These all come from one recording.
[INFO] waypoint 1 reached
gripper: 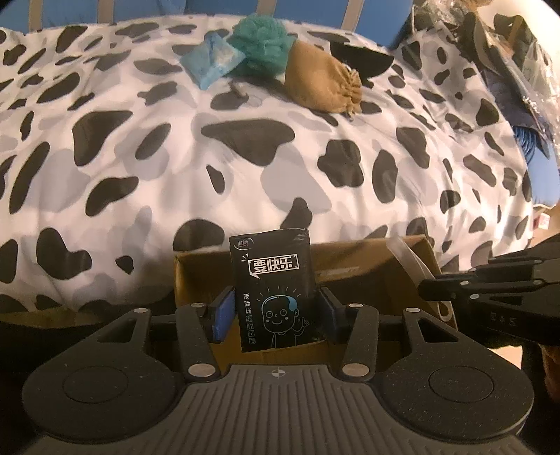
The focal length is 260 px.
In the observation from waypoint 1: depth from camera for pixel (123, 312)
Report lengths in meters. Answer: 0.270
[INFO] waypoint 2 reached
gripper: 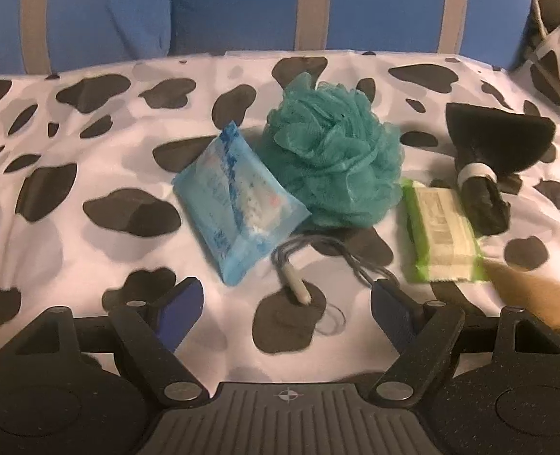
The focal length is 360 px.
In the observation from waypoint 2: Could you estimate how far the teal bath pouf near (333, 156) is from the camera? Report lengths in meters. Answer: 0.240
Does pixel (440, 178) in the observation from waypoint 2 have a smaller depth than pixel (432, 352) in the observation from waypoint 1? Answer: No
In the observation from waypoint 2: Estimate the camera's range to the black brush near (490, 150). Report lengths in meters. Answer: 0.313
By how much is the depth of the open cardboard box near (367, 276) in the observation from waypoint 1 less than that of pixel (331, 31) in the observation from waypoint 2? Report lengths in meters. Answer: 0.120
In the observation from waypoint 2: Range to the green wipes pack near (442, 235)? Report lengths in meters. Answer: 0.263
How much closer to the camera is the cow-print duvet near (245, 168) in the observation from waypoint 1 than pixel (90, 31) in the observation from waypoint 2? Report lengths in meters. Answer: 0.105
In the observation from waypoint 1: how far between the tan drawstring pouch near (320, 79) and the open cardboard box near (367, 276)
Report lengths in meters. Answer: 0.275
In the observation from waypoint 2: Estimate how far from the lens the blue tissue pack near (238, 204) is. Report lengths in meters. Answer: 0.256
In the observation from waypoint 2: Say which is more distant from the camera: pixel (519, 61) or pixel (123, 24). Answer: pixel (519, 61)
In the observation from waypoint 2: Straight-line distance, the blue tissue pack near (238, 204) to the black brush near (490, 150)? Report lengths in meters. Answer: 0.257
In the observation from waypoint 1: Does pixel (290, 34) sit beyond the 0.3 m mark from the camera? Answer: Yes
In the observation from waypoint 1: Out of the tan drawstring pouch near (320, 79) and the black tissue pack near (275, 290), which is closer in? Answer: black tissue pack
